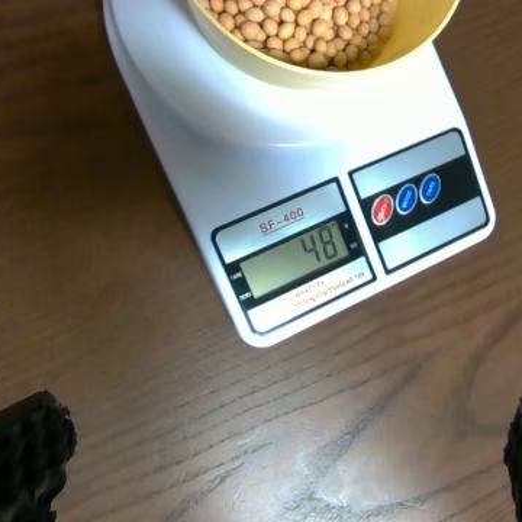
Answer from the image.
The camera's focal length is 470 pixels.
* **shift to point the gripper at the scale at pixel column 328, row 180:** Right: 0.6 inches and up: 0.3 inches.
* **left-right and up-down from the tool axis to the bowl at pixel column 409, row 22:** Right: 1.9 inches and up: 3.0 inches.
